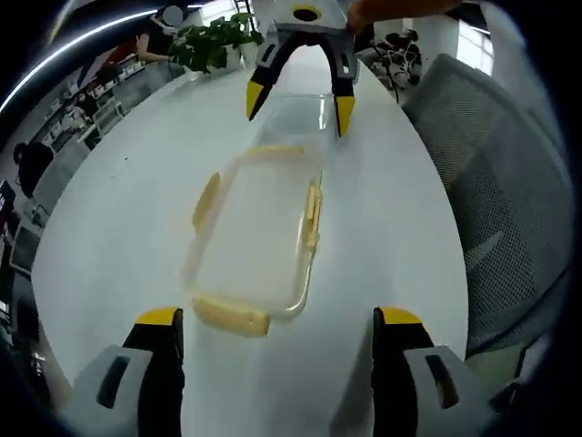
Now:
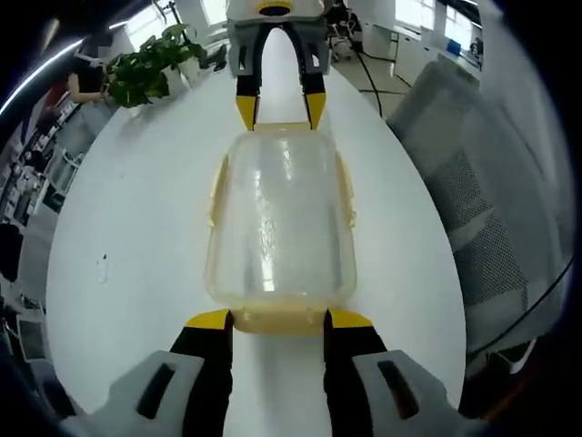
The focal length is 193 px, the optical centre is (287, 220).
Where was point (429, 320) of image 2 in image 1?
[414, 257]
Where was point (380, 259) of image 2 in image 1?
[360, 176]
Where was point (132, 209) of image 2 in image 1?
[166, 130]
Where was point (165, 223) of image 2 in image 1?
[188, 136]
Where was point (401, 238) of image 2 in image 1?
[387, 168]
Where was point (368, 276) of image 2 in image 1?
[343, 185]
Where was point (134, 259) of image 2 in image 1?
[150, 159]
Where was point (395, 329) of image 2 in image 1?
[365, 247]
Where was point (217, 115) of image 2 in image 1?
hidden
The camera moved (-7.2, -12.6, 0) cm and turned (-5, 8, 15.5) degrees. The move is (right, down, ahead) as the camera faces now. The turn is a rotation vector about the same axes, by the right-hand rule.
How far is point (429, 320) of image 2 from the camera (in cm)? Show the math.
Same point in image 1: (414, 257)
Lens distortion: too large to triangulate
Depth ~ 15.7 cm
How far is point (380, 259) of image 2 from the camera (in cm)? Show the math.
Same point in image 1: (360, 176)
Lens distortion: too large to triangulate
Depth ~ 19.9 cm
